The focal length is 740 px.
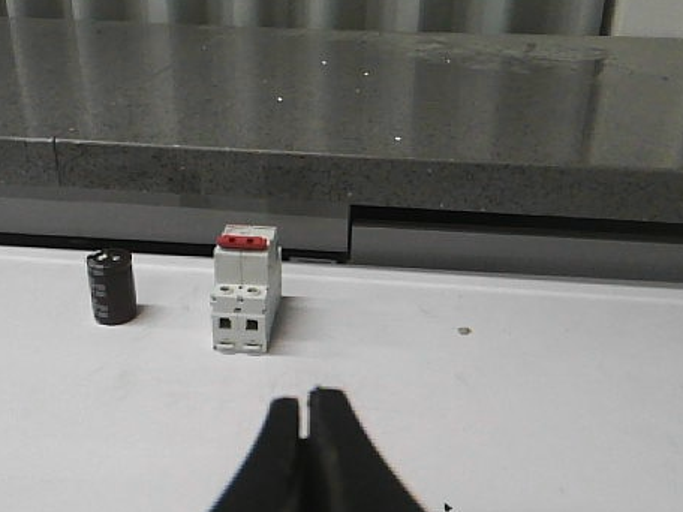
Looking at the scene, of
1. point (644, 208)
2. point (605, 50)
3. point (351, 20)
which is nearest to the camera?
point (644, 208)

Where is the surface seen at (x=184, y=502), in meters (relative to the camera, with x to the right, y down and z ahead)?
(-0.076, 0.120, 0.359)

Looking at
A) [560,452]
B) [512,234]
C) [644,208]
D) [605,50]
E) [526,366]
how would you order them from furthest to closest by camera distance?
[605,50] → [512,234] → [644,208] → [526,366] → [560,452]

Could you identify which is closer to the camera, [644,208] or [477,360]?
[477,360]

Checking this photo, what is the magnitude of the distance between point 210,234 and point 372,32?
56.3cm

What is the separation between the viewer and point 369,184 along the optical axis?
547 mm

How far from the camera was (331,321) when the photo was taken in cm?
51.7

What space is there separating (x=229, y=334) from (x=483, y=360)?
163 millimetres

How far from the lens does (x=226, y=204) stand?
22.51 inches

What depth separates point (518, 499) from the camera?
0.370 meters

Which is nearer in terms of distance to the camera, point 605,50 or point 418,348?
point 418,348

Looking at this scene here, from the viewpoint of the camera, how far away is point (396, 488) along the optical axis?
0.280 feet

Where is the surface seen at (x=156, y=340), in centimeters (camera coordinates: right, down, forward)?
(-12.3, 5.6, 48.7)

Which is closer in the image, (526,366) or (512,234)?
(526,366)

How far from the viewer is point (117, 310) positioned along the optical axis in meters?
0.497

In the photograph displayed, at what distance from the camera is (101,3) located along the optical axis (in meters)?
1.077

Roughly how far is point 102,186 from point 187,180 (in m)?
0.068

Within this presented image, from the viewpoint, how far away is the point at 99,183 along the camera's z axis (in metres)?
0.559

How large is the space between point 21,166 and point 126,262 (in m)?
0.141

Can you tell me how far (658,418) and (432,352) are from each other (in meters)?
0.135

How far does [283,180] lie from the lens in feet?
1.804

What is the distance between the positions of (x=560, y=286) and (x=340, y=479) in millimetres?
517

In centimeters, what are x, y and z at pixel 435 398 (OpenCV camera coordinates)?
(5.5, 8.4, 44.1)
